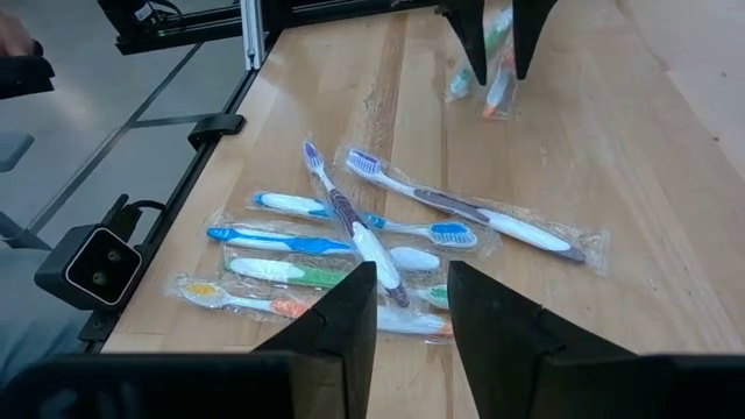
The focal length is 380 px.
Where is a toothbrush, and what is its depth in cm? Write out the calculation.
Position in the image: (363, 163)
Opposite edges: (347, 158), (583, 261)
Span in pixels = sqrt((583 - 347)**2 + (261 - 158)**2) = 257 px
Real span ~ 18.5 cm
Distance from the camera = focal length * real span / span in pixels = 380 * 18.5 / 257 = 27.4 cm
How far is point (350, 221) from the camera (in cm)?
25.4
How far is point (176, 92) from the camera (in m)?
2.295
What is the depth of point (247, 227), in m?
0.294
